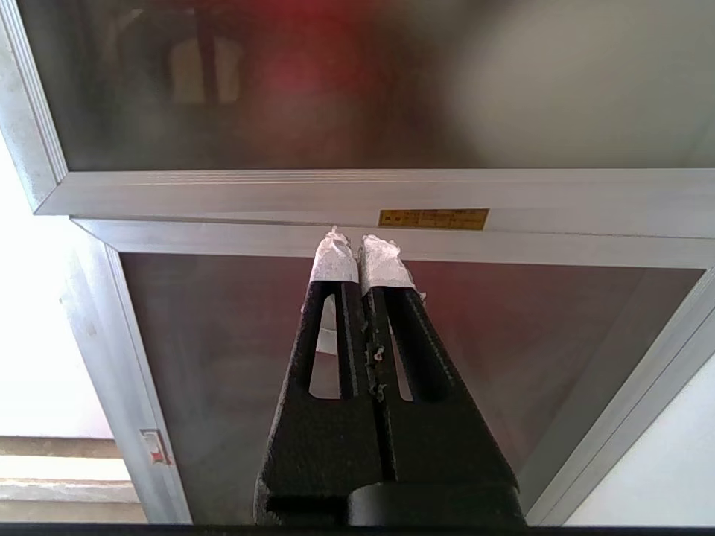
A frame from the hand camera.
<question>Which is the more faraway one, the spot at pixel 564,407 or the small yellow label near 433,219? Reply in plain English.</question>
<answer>Comparing the small yellow label near 433,219 and the spot at pixel 564,407, the more distant object is the spot at pixel 564,407.</answer>
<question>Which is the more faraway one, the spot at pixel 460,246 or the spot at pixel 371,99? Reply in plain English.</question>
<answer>Comparing the spot at pixel 371,99 and the spot at pixel 460,246, the more distant object is the spot at pixel 460,246.</answer>
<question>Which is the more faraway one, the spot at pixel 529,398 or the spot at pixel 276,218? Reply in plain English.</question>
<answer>Comparing the spot at pixel 276,218 and the spot at pixel 529,398, the more distant object is the spot at pixel 529,398.</answer>
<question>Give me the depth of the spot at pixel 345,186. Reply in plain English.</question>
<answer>Along the camera's viewing axis, the spot at pixel 345,186 is 0.369 m out.</answer>
